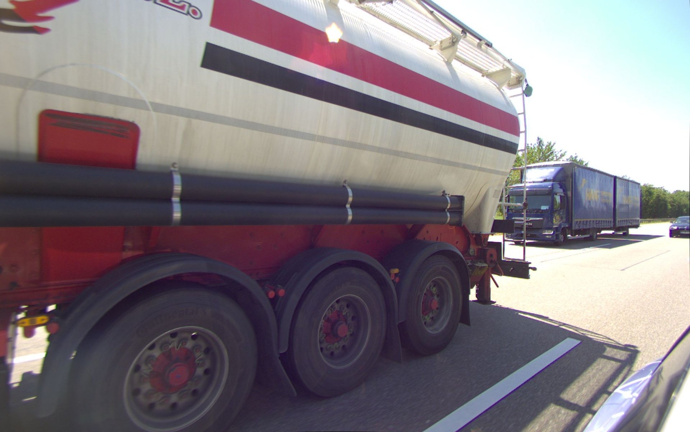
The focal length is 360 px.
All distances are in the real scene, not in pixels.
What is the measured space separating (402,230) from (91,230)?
9.93 feet

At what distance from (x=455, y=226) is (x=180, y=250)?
365cm

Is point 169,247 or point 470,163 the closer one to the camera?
point 169,247

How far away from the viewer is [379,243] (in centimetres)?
398

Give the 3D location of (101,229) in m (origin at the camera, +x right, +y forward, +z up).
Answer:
(-1.55, 2.31, -0.11)

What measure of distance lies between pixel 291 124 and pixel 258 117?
0.24 meters

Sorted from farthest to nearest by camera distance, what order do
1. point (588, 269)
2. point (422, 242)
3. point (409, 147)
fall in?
point (588, 269)
point (422, 242)
point (409, 147)

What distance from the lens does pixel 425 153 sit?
3643 mm

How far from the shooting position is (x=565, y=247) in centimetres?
1508

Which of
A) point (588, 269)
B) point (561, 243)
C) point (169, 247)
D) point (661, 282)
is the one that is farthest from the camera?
point (561, 243)

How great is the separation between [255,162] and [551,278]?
791cm

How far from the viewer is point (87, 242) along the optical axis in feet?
7.40

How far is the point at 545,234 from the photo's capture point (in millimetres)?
16726

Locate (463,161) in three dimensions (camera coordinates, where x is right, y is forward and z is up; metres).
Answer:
(1.45, 4.20, 0.57)

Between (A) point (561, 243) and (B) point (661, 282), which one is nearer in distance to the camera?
(B) point (661, 282)

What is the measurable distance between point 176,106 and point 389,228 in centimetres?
264

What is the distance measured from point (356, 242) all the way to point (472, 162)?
178 centimetres

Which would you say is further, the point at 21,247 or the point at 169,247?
the point at 169,247

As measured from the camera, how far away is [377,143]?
10.3 feet

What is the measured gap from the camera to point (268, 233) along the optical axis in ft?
10.1

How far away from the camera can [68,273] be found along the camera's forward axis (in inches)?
73.2

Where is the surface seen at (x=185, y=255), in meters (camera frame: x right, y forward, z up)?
(-1.12, 2.57, -0.30)

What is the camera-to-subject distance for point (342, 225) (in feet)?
11.9
